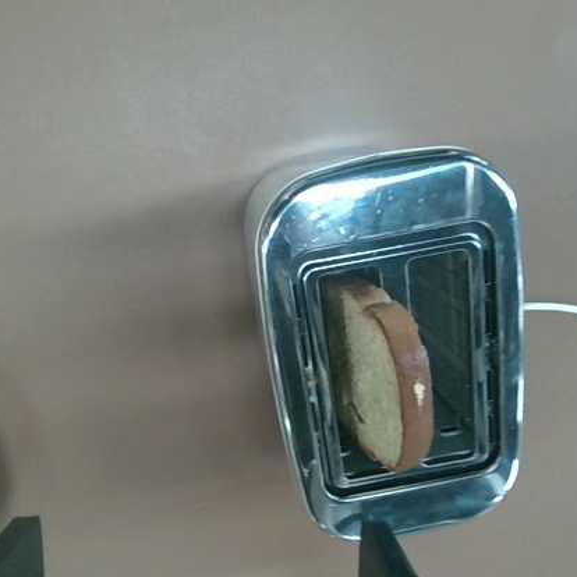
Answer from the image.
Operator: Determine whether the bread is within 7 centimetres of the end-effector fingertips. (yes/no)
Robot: no
